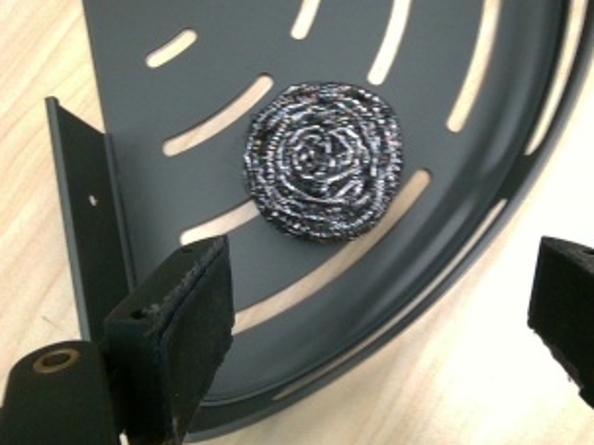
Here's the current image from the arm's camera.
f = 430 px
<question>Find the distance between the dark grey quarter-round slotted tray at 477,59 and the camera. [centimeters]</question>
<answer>About 19.1 cm.</answer>
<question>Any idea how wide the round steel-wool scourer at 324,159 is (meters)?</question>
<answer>My estimate is 0.055 m.</answer>
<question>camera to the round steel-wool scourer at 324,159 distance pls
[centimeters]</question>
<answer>Maybe 14.2 cm.</answer>
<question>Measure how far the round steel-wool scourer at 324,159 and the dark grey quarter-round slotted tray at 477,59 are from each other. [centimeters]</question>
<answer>Somewhere around 9.8 cm.</answer>
